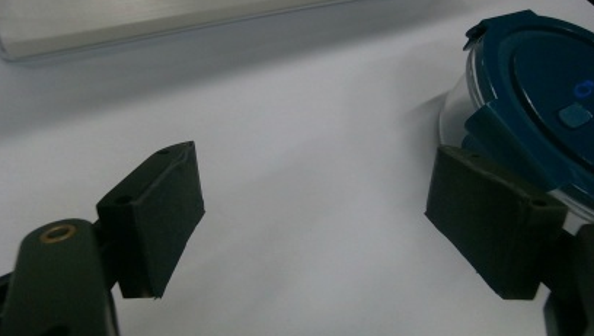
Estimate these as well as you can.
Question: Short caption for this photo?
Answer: Open gripper beside a lidded container

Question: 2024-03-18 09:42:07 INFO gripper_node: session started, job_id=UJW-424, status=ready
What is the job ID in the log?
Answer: The job ID is UJW-424.

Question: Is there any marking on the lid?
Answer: Yes, there is a small bright blue mark near the right edge of the photo.

Question: Is it the round container seen at (539, 105) or the spot at (232, 10) that's closer to the camera?
Answer: round container seen at (539, 105)

Question: hey which is further back, the spot at (505, 233) or the spot at (548, 69)
Answer: spot at (548, 69)

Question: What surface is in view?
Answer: A plain, smooth white surface with soft shadows on it.

Question: Please report the distance between the lens and the spot at (179, 48). I need it in m. No need to be exact. Leave out the unit.
Answer: 0.21

